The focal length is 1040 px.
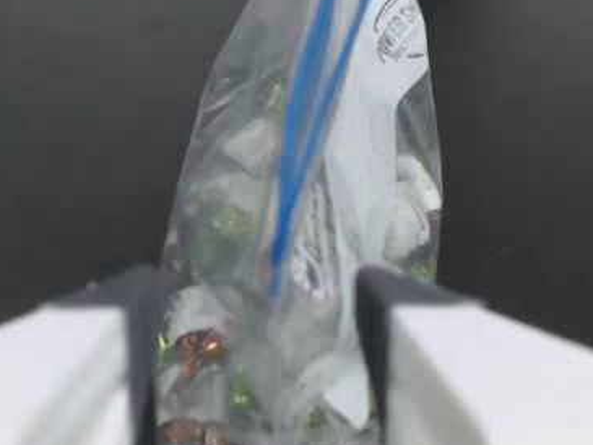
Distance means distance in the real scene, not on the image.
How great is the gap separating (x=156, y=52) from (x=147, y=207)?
0.081 metres

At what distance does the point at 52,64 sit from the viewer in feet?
1.288

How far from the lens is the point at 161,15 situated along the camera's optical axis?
415 millimetres

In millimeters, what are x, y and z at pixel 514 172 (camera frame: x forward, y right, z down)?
(363, 75, -17)

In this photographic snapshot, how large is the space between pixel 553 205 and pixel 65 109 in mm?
176

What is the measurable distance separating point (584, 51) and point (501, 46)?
0.032 metres

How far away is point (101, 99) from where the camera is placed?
0.380 meters

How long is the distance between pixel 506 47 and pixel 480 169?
7.0 centimetres

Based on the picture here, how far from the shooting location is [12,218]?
1.115 ft

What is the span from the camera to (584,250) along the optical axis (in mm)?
340

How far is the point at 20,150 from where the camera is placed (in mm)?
361

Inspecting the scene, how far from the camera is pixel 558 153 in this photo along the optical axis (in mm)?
369

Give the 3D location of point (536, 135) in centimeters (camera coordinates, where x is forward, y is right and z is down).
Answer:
(37.6, 8.6, -3.1)

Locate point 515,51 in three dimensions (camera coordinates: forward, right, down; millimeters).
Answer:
(407, 85, -67)

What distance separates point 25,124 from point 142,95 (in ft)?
0.144

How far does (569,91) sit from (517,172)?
0.050 meters

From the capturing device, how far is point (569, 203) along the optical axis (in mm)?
354

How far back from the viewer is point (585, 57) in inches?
15.97
